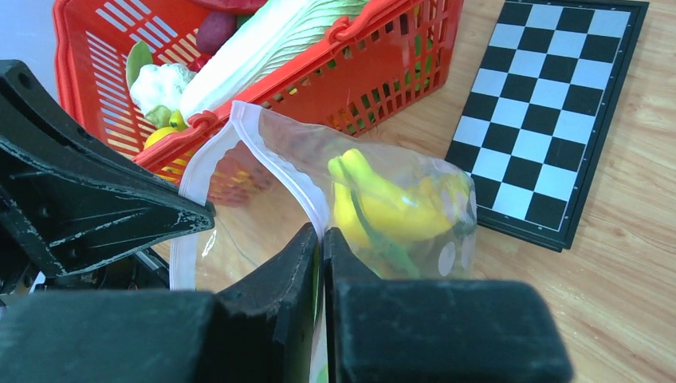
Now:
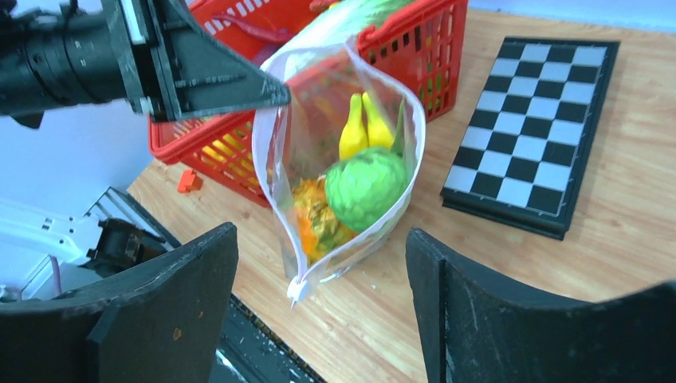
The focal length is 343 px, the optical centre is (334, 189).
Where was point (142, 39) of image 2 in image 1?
out of view
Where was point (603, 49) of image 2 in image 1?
[627, 15]
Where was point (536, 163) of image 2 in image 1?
[539, 166]
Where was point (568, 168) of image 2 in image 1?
[574, 173]
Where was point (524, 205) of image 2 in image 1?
[522, 217]
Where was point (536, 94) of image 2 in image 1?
[542, 75]
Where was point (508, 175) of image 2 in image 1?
[505, 180]
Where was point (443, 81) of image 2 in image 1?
[434, 62]
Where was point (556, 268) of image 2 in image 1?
[552, 282]
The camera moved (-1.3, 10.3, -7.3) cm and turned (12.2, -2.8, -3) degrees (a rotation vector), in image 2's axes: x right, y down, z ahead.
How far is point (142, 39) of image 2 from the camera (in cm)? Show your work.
Same point in image 1: out of view, so can't triangulate
Depth: about 20.9 cm
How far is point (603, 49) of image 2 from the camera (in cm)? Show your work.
Same point in image 1: (627, 15)
Lens distortion: small
Without the rotation = (627, 15) rotated by (-12.2, 2.8, 3) degrees = (640, 109)
Disparity in y = 109 - 49 = 60 px
Pixels from centre = 109 - 189 = -80 px
Depth = (focal length * move down - pixels from centre * move ahead) / disparity = (343 * 10.3 - (-80) * (-7.3)) / 60 = (3532.9 - 584) / 60 = 2948.9 / 60 = 49.1 cm
